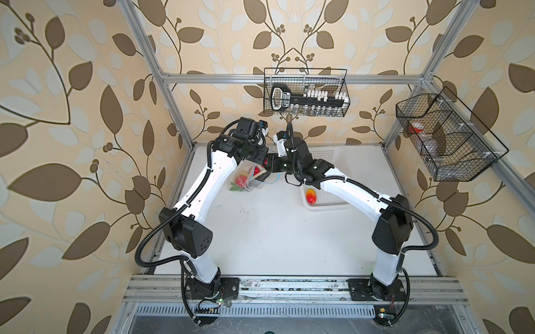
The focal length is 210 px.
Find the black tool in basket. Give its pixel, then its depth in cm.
(311, 103), 84.4 cm
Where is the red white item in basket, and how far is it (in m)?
(417, 127), 0.818 m
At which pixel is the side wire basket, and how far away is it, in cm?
(437, 129), 82.0 cm
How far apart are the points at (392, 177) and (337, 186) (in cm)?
68.7
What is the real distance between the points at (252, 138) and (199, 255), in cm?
34.3
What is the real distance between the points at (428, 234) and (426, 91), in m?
0.641
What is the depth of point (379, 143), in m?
1.258
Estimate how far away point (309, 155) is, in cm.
64.1
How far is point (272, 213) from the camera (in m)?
0.954
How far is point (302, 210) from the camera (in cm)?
95.3
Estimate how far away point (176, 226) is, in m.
0.499
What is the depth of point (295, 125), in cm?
115.2
